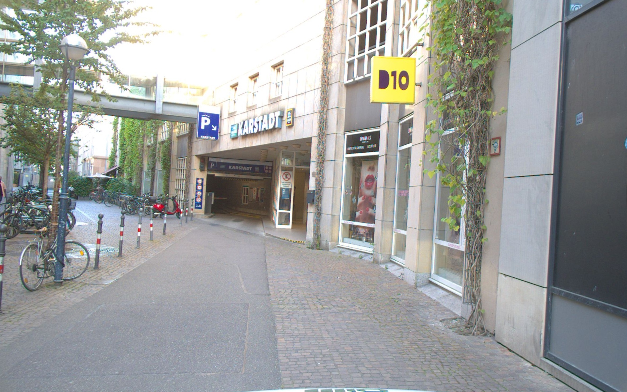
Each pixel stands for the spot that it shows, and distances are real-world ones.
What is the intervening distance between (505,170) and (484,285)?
1.41 m

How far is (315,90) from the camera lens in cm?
1641

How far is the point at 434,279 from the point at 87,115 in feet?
57.9

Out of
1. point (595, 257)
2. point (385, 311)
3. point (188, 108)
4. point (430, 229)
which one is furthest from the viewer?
point (188, 108)

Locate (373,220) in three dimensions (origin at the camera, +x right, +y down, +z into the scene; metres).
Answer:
(1.44, 0.70, 13.95)

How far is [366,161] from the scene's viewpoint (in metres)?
14.6

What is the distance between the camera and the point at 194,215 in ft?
93.1

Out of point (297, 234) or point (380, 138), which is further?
point (297, 234)

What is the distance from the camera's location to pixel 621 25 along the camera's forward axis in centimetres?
410

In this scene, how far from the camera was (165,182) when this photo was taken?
111ft

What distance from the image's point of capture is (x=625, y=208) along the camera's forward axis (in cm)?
397

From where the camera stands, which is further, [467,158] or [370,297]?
[370,297]

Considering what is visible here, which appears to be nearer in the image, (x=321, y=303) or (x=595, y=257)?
(x=595, y=257)

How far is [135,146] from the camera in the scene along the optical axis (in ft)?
140

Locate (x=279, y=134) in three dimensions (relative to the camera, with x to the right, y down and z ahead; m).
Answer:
(-1.39, -1.96, 18.74)

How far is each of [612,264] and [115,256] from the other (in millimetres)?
10889

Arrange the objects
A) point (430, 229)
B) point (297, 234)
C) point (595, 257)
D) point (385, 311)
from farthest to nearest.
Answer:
point (297, 234), point (430, 229), point (385, 311), point (595, 257)

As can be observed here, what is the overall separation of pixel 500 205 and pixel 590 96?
6.40ft

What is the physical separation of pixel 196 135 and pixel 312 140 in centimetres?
981

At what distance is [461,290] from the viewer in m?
8.01

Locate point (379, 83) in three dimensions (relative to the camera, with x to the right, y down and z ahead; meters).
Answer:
(1.12, -1.92, 9.73)

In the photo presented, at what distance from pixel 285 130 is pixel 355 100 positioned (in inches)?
163

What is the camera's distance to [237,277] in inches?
378
